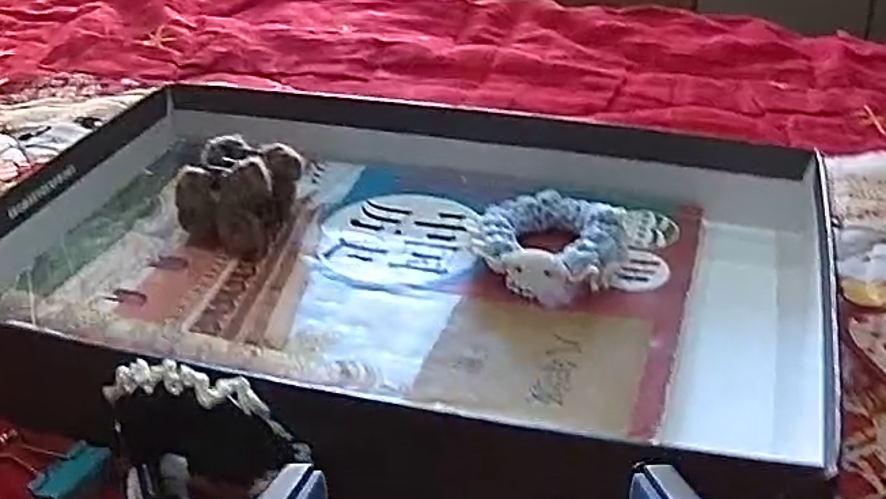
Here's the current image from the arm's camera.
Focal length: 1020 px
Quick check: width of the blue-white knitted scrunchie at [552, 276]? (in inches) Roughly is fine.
2 inches
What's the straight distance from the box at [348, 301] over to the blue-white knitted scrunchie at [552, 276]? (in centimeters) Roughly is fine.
8 centimeters
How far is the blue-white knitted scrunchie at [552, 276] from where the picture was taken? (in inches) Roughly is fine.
15 inches
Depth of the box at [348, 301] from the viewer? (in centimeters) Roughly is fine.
37 centimeters
